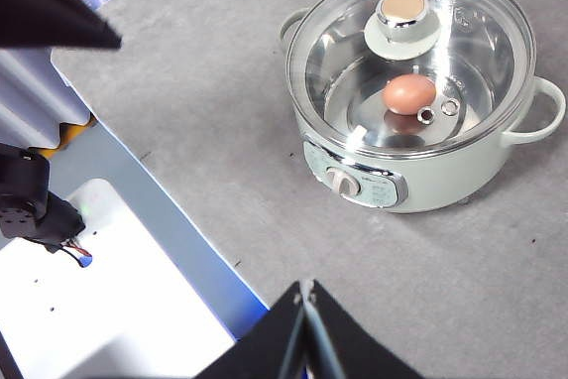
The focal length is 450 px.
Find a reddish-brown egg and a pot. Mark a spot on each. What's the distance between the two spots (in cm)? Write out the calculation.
Reddish-brown egg: at (409, 94), depth ≈ 47.7 cm
Pot: at (417, 168), depth ≈ 40.5 cm
Gap across the image ≈ 8.5 cm
Depth gap = 47.7 − 40.5 = 7.2 cm
Total distance = √(gap across the image² + depth gap²) = √(8.5² + 7.2²) = 11.1 cm
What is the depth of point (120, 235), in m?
0.567
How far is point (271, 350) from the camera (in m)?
0.088
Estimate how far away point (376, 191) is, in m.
0.443
